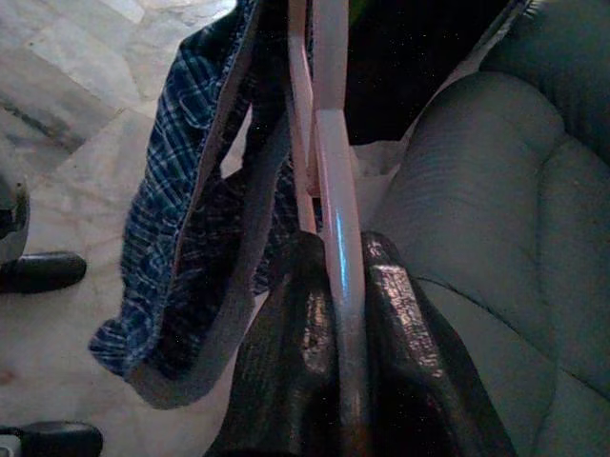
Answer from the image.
(1) Looking at this photo, what's the depth of the pink bar at 336,286?
Solution: about 6.8 cm
(2) Looking at this photo, what's the depth of point 557,341?
Solution: about 51.8 cm
(3) Looking at this photo, what's the depth of point 205,188?
Solution: about 19.4 cm
(4) Looking at this photo, what's the depth of point 530,256?
Solution: about 56.1 cm
(5) Looking at this photo, what's the depth of point 133,167?
Solution: about 85.9 cm
(6) Looking at this photo, what's the depth of point 479,221?
Solution: about 54.1 cm
(7) Point 71,370 is it farther from camera than point 321,333? True or false?
Solution: true
(8) Measure point 557,341 to point 71,370, straight line.
Solution: about 75.4 cm
